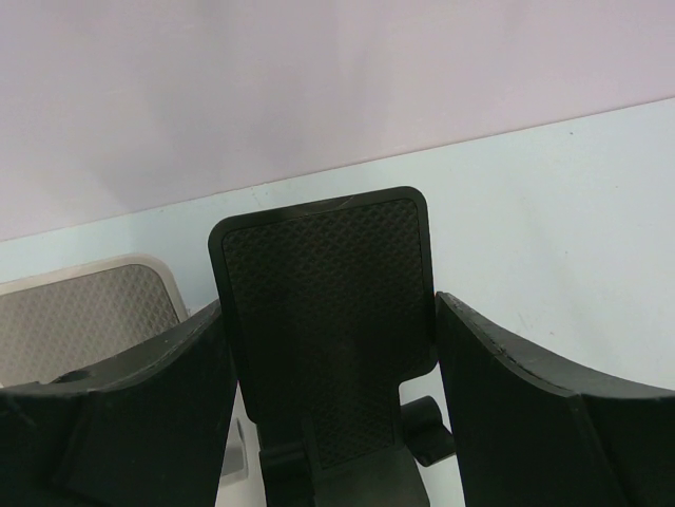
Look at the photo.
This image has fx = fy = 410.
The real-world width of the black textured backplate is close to 0.066 m.
